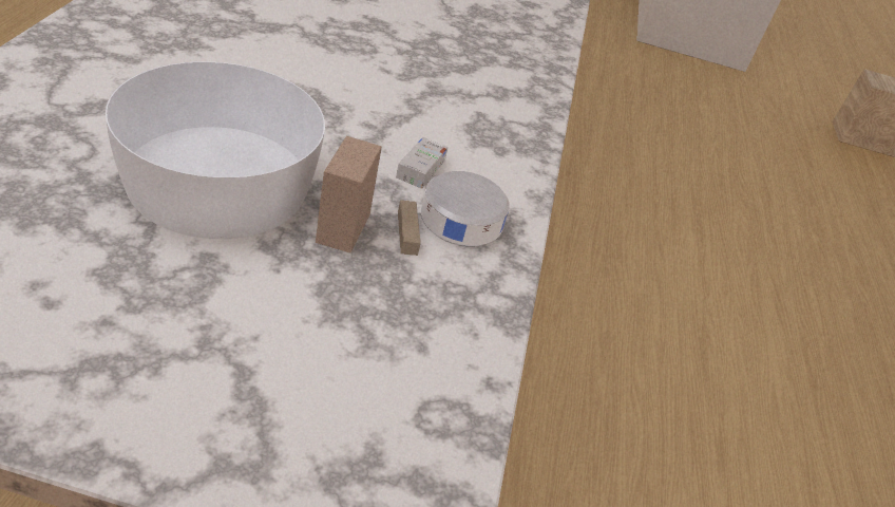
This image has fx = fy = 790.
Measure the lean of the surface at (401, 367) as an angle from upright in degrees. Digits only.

90

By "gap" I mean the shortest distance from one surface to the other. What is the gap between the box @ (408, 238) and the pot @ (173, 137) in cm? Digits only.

9

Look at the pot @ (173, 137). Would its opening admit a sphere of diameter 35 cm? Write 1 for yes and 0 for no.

0

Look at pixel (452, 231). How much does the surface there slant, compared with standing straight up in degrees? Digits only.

0

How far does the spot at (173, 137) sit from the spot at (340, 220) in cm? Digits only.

22

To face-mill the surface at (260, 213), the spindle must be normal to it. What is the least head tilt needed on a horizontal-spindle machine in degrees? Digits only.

10

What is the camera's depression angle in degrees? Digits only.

40

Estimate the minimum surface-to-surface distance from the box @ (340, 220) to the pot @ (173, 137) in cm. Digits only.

2

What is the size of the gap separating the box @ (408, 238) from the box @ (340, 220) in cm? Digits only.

3

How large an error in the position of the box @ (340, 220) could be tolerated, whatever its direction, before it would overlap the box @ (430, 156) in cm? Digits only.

7

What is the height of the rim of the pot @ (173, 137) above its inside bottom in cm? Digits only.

7

